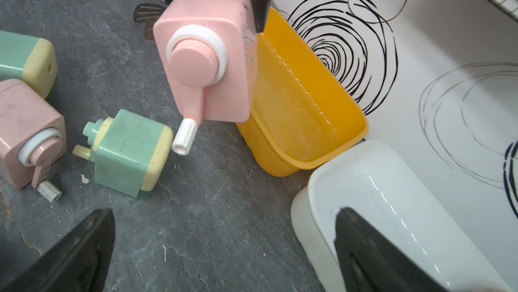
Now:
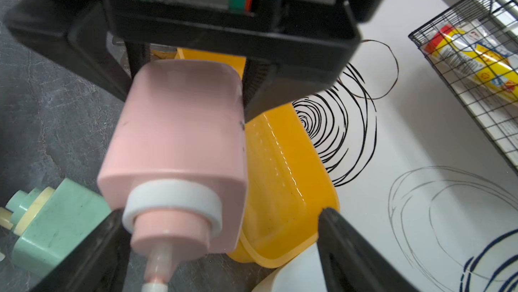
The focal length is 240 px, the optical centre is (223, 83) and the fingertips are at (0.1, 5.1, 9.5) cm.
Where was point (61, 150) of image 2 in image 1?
[112, 106]
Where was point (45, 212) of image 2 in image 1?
[112, 129]
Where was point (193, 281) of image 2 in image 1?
[241, 194]
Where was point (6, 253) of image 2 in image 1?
[89, 178]
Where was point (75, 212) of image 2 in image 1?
[134, 129]
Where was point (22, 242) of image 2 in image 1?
[100, 150]
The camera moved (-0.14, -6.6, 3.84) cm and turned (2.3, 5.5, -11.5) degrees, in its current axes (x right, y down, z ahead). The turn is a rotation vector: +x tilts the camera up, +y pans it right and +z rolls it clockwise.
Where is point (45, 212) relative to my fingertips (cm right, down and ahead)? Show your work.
Same point in image 1: (112, 129)
Lens distortion: small
With the camera's turn undone = (112, 129) rotated by (-2.3, -5.5, 11.5) degrees = (73, 115)
Shift in y = 115 - 212 = -97 px
Pixels from centre = 115 - 83 = 32 px
Depth = (focal length × move down - pixels from centre × move ahead) / shift = (240 × (-6.6) - 32 × 3.84) / (-97) = (-1584 - 122.88) / (-97) = -1706.88 / (-97) = 17.6 cm
Right of the camera ≈ -13.1 cm
Down from the camera ≈ 8.9 cm
From the fingertips = (right, down, depth) - fingertips = (-13.1, 8.9, 17.6) - (0.1, 5.1, 9.5) = (-13.2, 3.8, 8.1) cm
If I closed now, would that point be between the fingertips? no
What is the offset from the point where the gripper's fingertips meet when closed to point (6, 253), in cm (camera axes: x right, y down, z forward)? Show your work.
Same point in image 1: (89, 178)
Lens distortion: small
With the camera's turn undone = (89, 178) rotated by (-2.3, -5.5, 11.5) degrees = (36, 162)
Shift in y = 162 - 253 = -91 px
Pixels from centre = 162 - 83 = 79 px
Depth = (focal length × move down - pixels from centre × move ahead) / shift = (240 × (-6.6) - 79 × 3.84) / (-91) = (-1584 - 303.36) / (-91) = -1887.36 / (-91) = 20.7 cm
Right of the camera ≈ -18.8 cm
Down from the camera ≈ 13.7 cm
From the fingertips = (right, down, depth) - fingertips = (-18.8, 13.7, 20.7) - (0.1, 5.1, 9.5) = (-18.9, 8.6, 11.2) cm
If I closed now, would that point be between the fingertips? no
